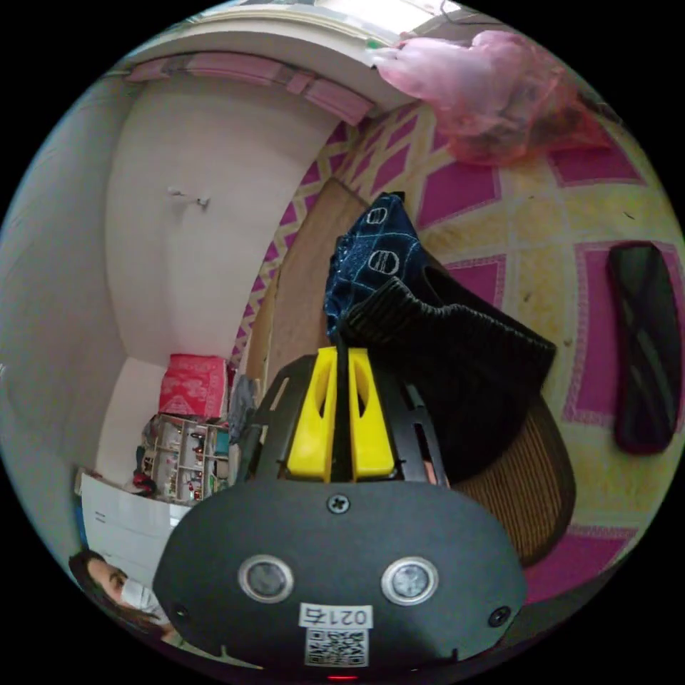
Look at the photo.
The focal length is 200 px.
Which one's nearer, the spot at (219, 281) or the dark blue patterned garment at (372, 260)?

The dark blue patterned garment at (372, 260) is nearer the lens.

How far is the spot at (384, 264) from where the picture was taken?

It's roughly 0.43 m from the lens.

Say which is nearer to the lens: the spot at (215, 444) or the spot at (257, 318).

That would be the spot at (257, 318).

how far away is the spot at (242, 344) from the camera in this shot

It's roughly 3.01 m from the lens.

